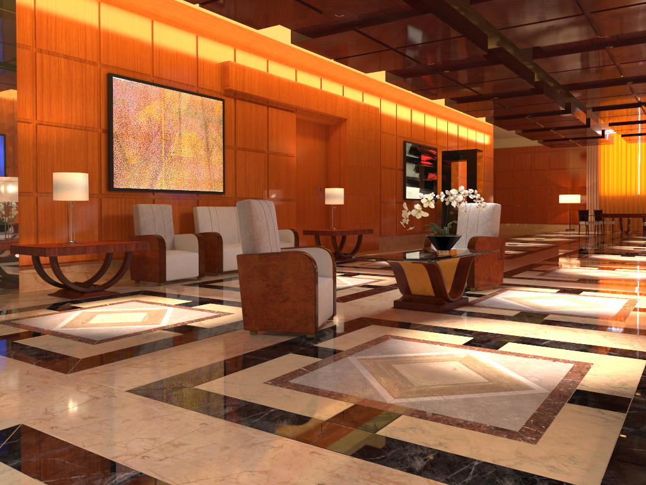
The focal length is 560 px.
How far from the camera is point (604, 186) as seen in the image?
2340 cm

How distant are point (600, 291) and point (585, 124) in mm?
11087

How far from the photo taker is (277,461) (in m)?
1.97

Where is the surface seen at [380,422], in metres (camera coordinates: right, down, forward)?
(0.24, 0.84, 2.33)

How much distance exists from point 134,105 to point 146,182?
3.28 ft

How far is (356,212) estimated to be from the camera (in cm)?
1165

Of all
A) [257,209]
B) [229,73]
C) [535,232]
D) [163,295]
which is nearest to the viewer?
[257,209]

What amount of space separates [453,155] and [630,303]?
10.2 metres

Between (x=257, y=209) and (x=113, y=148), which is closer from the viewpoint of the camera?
(x=257, y=209)

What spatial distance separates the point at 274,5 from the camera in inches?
258

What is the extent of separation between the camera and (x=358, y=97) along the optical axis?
39.2 ft

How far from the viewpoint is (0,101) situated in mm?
5833

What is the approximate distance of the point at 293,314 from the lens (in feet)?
12.6

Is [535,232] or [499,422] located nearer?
[499,422]

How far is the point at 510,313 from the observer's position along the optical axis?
188 inches

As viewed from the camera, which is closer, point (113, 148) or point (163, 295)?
point (163, 295)

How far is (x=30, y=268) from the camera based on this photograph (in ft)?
20.4

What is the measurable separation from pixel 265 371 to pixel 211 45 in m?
6.48

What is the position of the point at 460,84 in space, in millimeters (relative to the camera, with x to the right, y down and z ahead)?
(2654, -2613, 10765)

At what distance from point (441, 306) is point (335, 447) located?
2867 mm

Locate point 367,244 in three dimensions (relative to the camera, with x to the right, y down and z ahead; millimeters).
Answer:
(957, 529, 12028)

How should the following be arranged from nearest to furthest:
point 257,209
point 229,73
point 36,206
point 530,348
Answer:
point 530,348 < point 257,209 < point 36,206 < point 229,73

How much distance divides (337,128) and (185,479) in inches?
394
